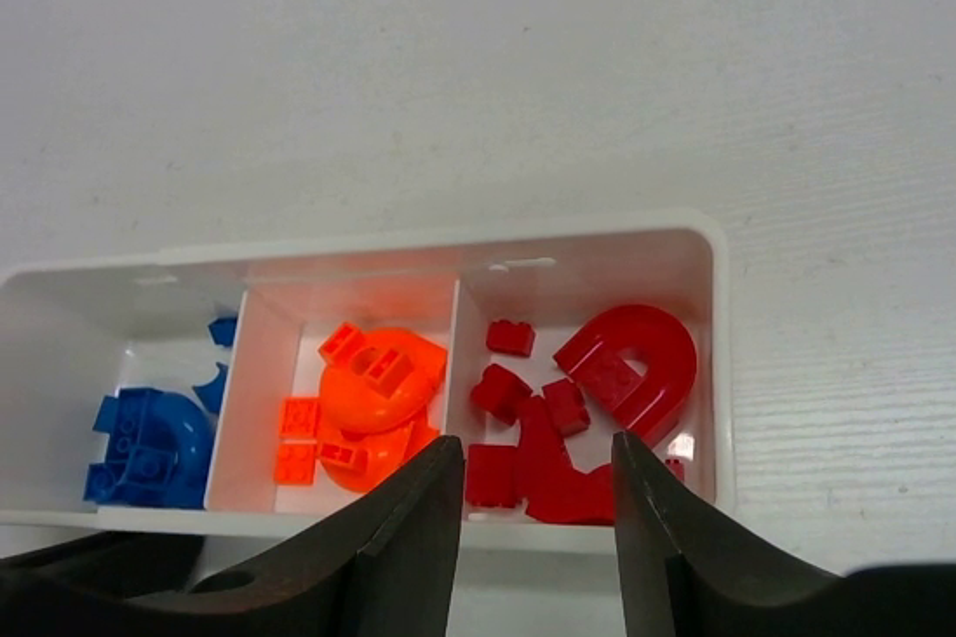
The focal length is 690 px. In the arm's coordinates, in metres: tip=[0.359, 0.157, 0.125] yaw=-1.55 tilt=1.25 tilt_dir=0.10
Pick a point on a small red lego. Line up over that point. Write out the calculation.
Small red lego: pixel (563, 397)
Spot straight below the gripper: (621, 514)
Error right in the picture ~ -0.015 m
Error up in the picture ~ 0.038 m
Picture right, in the arm's axes = (cos(yaw), sin(yaw)) = (cos(-1.55), sin(-1.55)) = (0.021, -1.000)
Picture up, in the arm's axes = (-sin(yaw), cos(yaw)) = (1.000, 0.021)
Move = error right * picture right + error up * picture up = -0.015 * (0.021, -1.000) + 0.038 * (1.000, 0.021) = (0.038, 0.016) m
Goal = tip + move = (0.359, 0.157) + (0.038, 0.016) = (0.397, 0.173) m
Distance to move = sqrt(0.038**2 + 0.016**2) = 0.041 m
Lined up before moving (within 0.02 m)? 0.041 >= 0.02, so no
